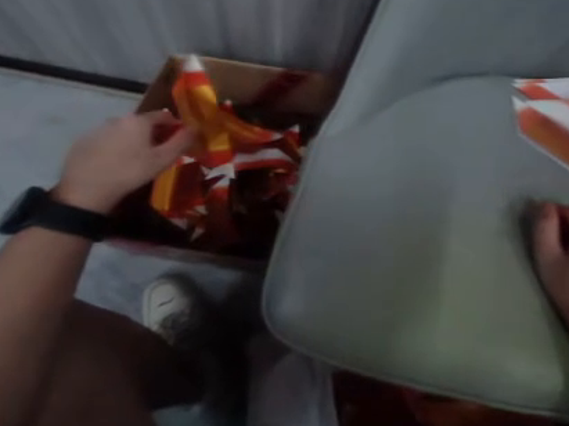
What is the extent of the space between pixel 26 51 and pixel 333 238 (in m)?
0.93

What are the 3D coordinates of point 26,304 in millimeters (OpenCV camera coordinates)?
(-161, 71, 306)

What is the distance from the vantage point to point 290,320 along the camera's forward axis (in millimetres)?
410

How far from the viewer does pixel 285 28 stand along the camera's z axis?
0.60m

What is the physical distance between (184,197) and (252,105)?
0.888ft

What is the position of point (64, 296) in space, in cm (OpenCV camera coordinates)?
(-15.1, 7.2, 33.4)

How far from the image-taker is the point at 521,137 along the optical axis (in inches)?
17.82

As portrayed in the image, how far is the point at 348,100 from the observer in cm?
42.4

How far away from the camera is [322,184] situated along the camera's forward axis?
0.44 metres

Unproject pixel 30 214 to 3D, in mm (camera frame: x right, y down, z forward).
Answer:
(-176, -1, 318)

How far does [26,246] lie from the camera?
0.31 meters

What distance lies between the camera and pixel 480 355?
1.298ft

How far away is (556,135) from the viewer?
445mm

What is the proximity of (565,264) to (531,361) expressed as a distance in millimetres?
104

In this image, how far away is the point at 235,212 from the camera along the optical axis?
0.73 metres

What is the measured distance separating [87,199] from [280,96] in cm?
50.8
